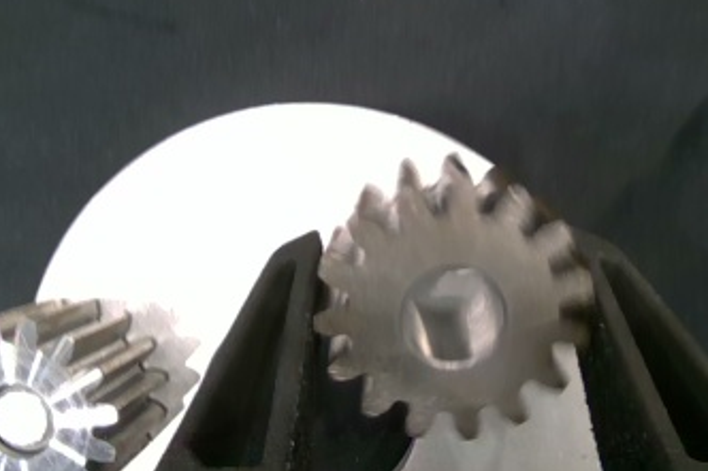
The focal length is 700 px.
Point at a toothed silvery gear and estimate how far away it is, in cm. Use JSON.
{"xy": [455, 275], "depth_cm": 10.2}
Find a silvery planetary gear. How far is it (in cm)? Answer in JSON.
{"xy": [71, 371], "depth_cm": 13.3}
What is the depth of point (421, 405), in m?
0.10
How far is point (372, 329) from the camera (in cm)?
10.1
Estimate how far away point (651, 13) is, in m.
0.14
